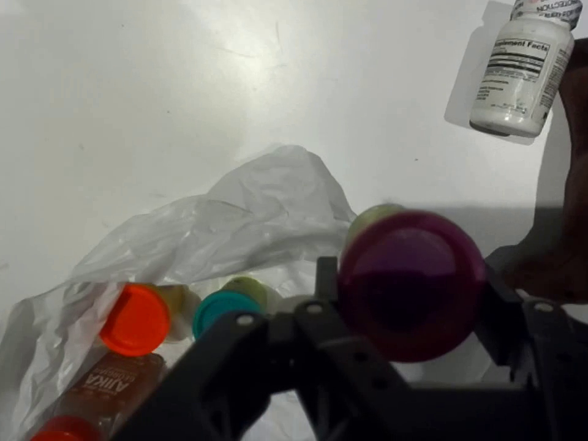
Estimate the real-world distance between the point at (x=578, y=346) and the point at (x=225, y=98). 29 centimeters
For this image, is the point at (x=225, y=98) less than 10 centimeters away from the camera? No
Which is at less depth: the point at (x=202, y=163) or the purple-lidded cup at (x=410, y=279)? The purple-lidded cup at (x=410, y=279)
Camera-to-point at (x=378, y=143) range? 33 centimeters
